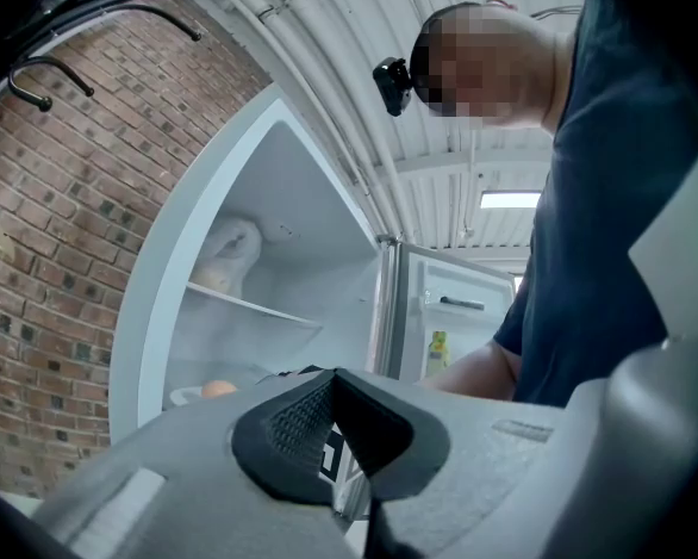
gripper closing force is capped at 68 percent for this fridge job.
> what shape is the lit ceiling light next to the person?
it's a long, thin rectangle.
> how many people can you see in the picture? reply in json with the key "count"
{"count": 1}
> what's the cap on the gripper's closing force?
68 percent
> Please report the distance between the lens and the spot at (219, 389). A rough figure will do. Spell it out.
Twenty-two centimetres
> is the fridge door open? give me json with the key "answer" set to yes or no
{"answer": "yes"}
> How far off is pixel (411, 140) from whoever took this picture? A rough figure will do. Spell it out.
One hundred forty-seven centimetres
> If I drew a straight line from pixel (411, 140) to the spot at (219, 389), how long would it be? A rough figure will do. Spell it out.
Two hundred fifteen centimetres
